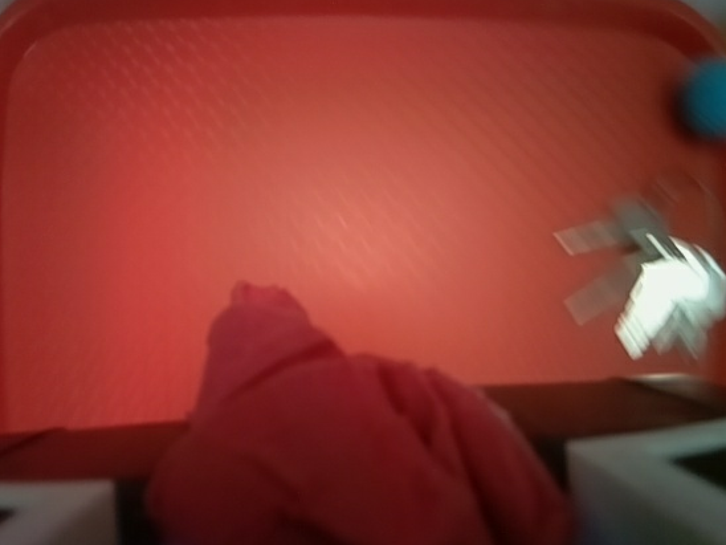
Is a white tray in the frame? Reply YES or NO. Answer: NO
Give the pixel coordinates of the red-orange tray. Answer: 334,171
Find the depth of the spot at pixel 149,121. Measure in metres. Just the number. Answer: 0.220
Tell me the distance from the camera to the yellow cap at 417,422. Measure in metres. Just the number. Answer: no yellow cap visible
